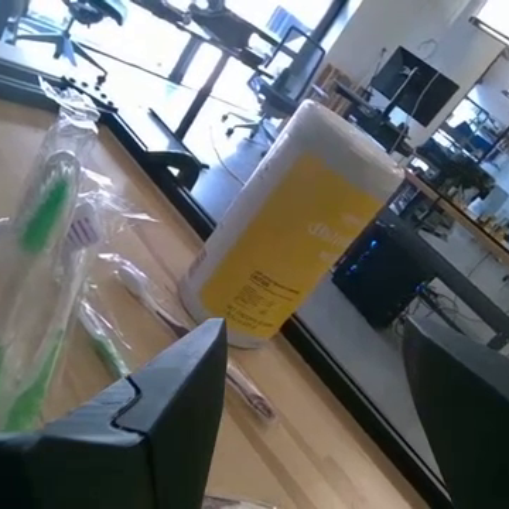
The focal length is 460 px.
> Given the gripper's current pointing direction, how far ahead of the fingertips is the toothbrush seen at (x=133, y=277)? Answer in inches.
10.9in
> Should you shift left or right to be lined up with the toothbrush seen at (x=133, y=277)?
Left
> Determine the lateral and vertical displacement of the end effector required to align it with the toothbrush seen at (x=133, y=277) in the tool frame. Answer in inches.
Left: 5.5in; down: 4.2in
